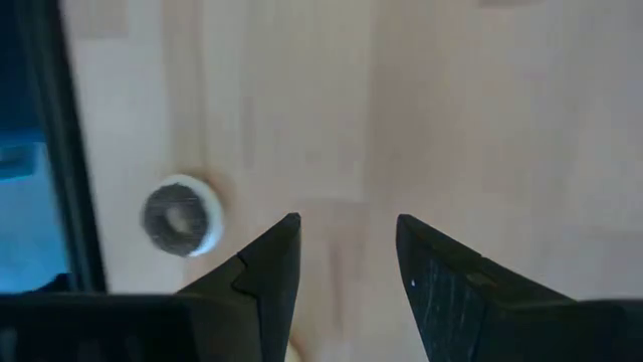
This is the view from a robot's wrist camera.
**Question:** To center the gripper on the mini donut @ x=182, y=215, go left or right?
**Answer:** left

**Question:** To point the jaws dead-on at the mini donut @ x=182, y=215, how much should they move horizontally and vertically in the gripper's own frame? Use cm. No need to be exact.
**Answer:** left: 9, then down: 3

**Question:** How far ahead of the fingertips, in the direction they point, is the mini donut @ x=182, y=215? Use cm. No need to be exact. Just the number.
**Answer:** 7

